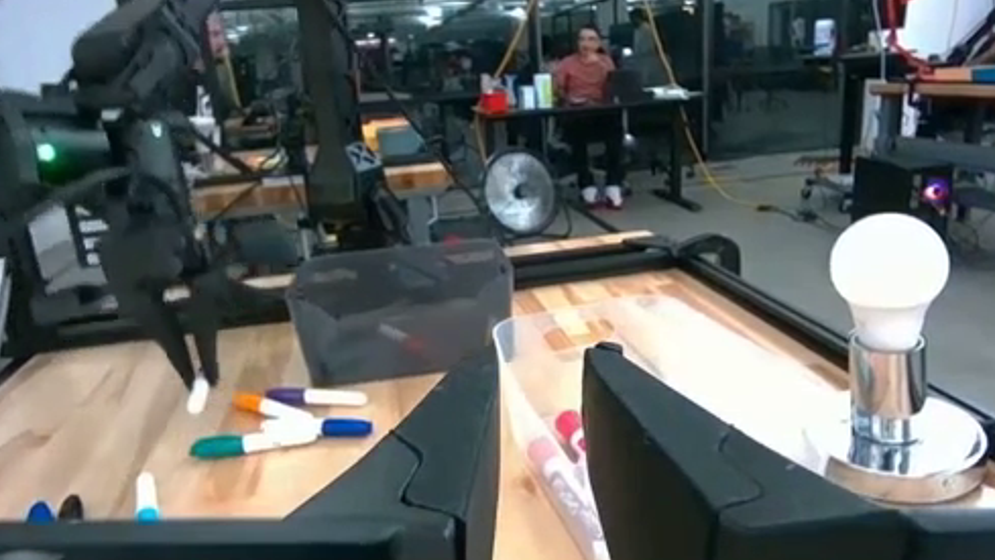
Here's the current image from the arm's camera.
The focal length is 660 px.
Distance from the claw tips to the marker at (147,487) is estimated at 43.0 centimeters.
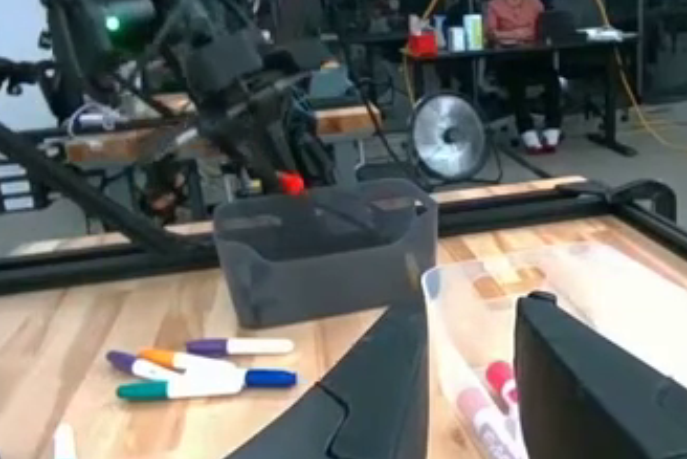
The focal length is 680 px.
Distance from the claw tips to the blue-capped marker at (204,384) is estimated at 42.5 centimeters.
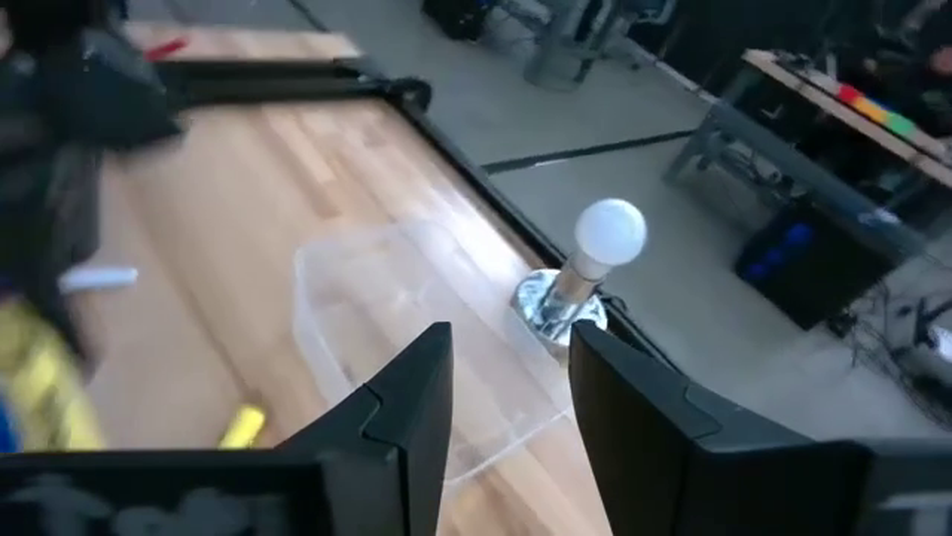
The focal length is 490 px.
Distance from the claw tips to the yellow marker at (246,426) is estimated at 26.7 centimeters.
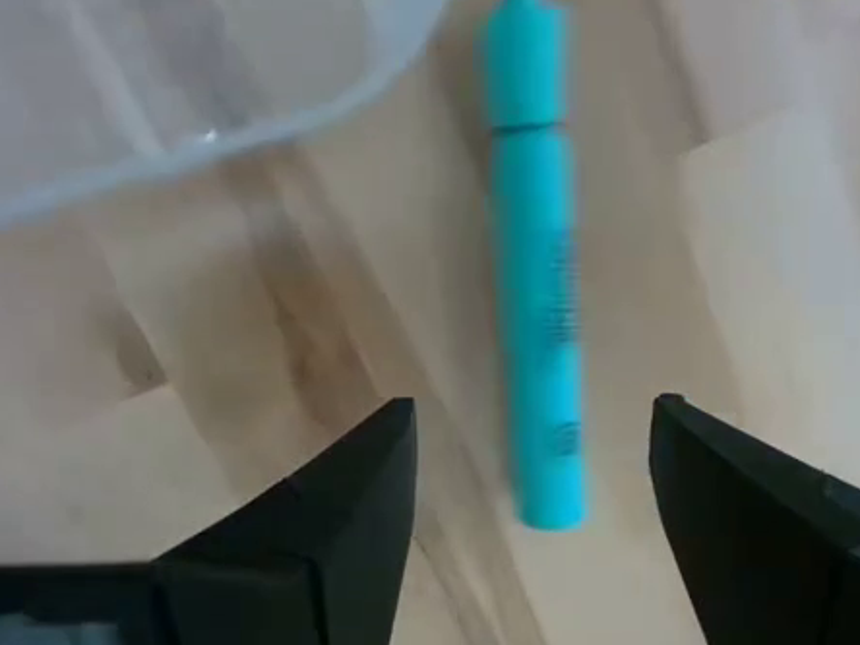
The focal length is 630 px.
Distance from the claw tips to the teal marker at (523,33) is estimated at 8.4 centimeters.
